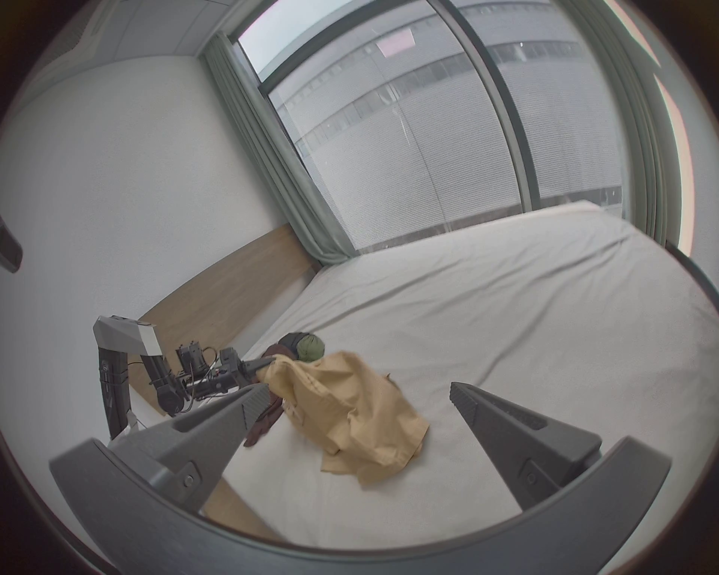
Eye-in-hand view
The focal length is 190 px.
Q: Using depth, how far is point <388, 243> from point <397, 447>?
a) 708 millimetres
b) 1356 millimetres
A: b)
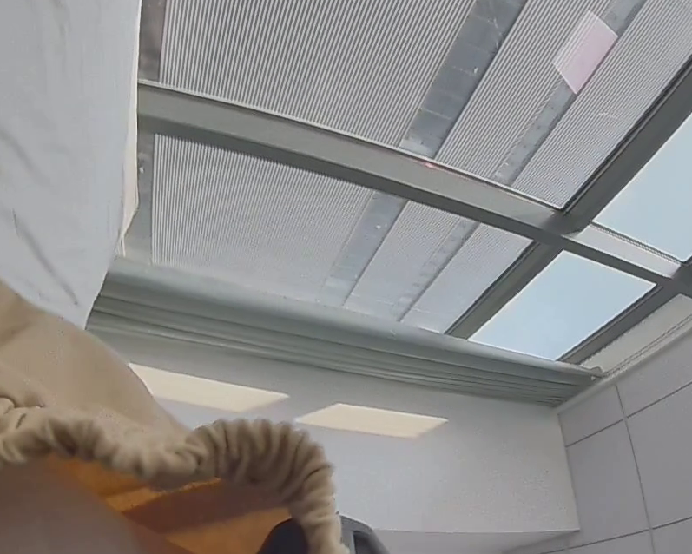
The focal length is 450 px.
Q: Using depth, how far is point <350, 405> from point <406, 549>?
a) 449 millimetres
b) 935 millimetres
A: b)
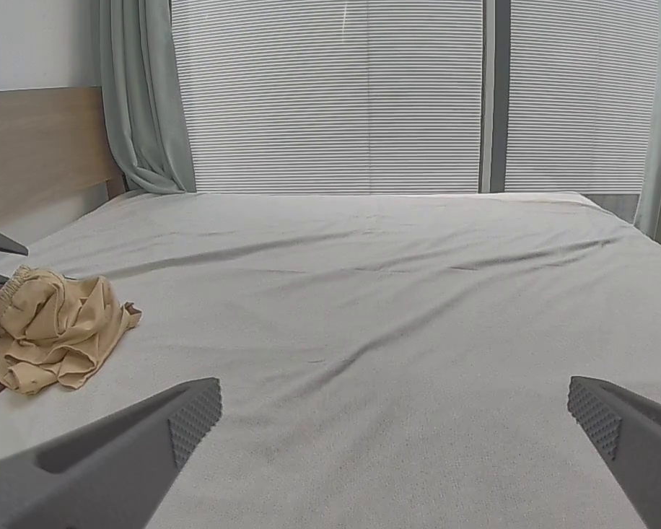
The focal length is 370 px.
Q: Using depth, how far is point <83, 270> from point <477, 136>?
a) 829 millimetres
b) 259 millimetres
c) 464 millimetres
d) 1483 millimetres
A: d)
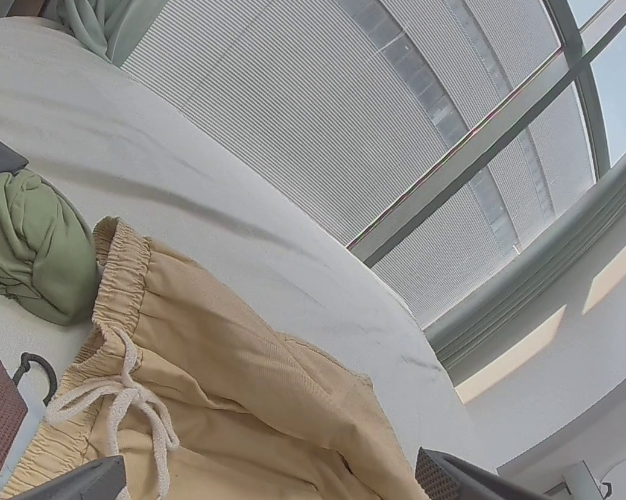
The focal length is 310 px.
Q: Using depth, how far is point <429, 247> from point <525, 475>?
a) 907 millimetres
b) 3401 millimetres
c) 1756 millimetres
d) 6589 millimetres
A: c)
